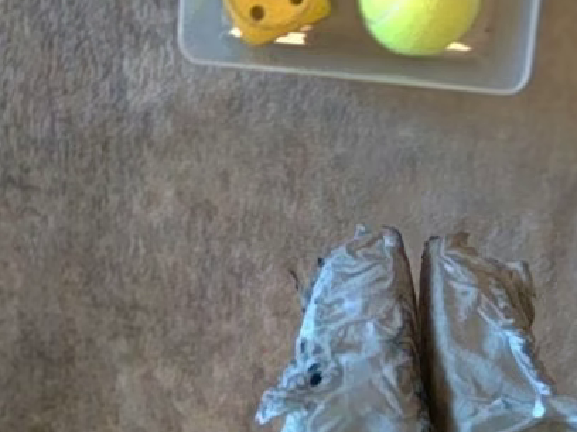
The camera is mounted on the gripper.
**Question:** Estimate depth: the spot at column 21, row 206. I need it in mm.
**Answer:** 587

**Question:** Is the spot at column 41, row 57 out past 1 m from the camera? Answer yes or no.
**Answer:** No.

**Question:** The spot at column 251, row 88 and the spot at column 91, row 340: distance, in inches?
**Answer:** 7.7

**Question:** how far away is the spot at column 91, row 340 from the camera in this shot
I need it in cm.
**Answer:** 60.1

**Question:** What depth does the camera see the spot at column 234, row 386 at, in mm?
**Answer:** 601

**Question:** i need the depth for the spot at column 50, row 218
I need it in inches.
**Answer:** 23.1

